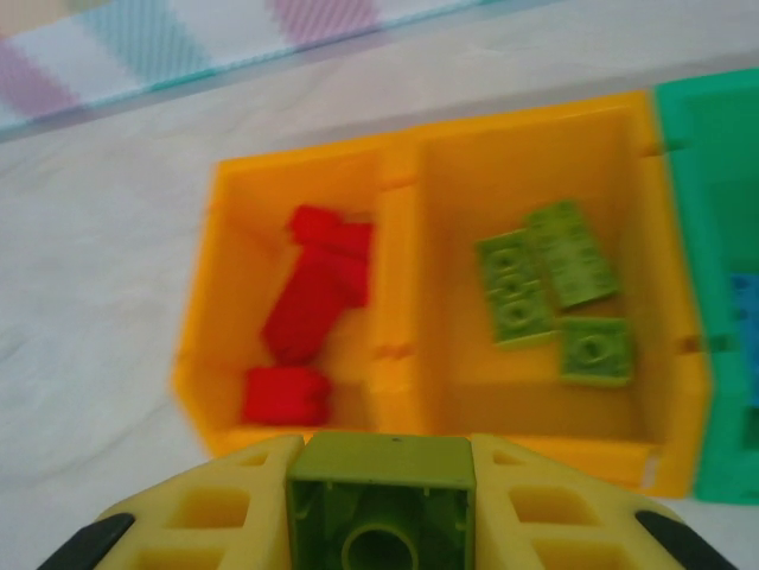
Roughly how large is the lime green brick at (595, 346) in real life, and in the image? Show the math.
Actual size ≈ 3.4 cm
Opposite edges: (595, 318), (595, 385)
Size in the image = 385 - 318 = 67 px
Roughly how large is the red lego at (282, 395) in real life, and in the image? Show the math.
Actual size ≈ 4.9 cm
Opposite edges: (245, 394), (328, 397)
Size in the image = √((328 - 245)² + (397 - 394)²) = 83 px
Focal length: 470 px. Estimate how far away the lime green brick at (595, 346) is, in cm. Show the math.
Distance from the camera = focal length · actual size / size in the image = 470 · 3.4 / 67 = 23.9 cm
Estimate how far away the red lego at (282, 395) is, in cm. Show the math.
Distance from the camera = focal length · actual size / size in the image = 470 · 4.9 / 83 = 27.7 cm
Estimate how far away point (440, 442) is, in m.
0.08
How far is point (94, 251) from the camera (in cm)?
41.2
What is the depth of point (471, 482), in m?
0.07
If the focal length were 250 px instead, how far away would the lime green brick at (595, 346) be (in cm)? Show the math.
Distance from the camera = focal length · actual size / size in the image = 250 · 3.4 / 67 = 12.7 cm
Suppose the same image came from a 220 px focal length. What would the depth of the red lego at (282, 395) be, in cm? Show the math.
Distance from the camera = focal length · actual size / size in the image = 220 · 4.9 / 83 = 13.0 cm
